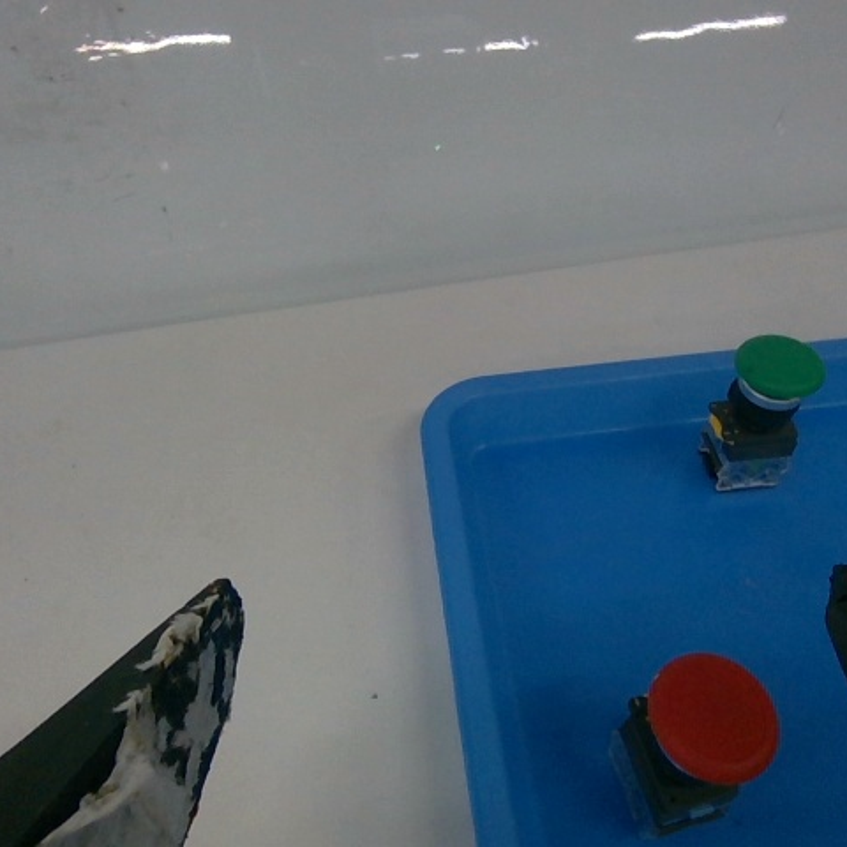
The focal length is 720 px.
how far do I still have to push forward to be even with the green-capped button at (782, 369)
About 20.5 cm along the axis.
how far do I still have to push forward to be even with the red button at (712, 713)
About 6.4 cm along the axis.
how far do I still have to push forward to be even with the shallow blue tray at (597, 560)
About 18.1 cm along the axis.
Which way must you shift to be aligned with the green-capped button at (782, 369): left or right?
From what I can see, right.
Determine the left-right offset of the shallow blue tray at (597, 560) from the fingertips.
I'd say 4.6 cm right.
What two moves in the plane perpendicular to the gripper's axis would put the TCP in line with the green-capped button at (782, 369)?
Move 12.2 cm right and 5.8 cm down.
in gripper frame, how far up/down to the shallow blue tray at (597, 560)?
Move 14.4 cm down.
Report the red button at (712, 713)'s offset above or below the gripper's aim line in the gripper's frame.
Go 10.3 cm down.
